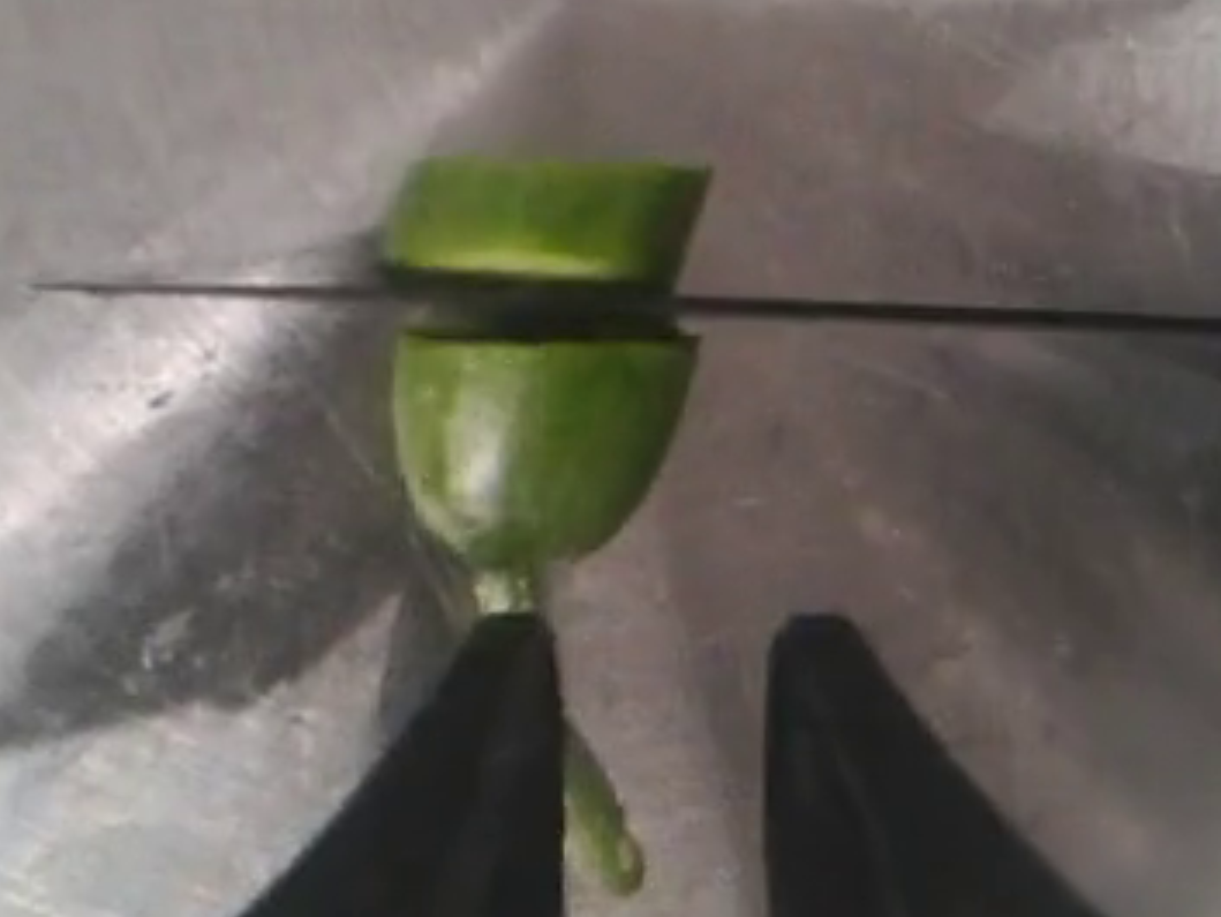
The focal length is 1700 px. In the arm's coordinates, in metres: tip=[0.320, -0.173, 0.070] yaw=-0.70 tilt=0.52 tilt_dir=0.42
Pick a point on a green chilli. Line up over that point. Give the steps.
Green chilli: pixel (541, 441)
Going straight down, the gripper lands at: (555, 668)
Gap right in the image ~ -0.009 m
Gap up in the image ~ 0.021 m
Image right, in the arm's axes = (cos(yaw), sin(yaw)) = (cos(-0.70), sin(-0.70)) = (0.765, -0.644)
Image up, in the arm's axes = (-sin(yaw), cos(yaw)) = (0.644, 0.765)
Move = gap right * image right + gap up * image up = -0.009 * (0.765, -0.644) + 0.021 * (0.644, 0.765) = (0.007, 0.022) m
Target = tip + move = (0.320, -0.173) + (0.007, 0.022) = (0.327, -0.151) m
Distance to move = sqrt(0.007**2 + 0.022**2) = 0.023 m
Lined up before moving (within 0.02 m)? 0.023 >= 0.02, so no
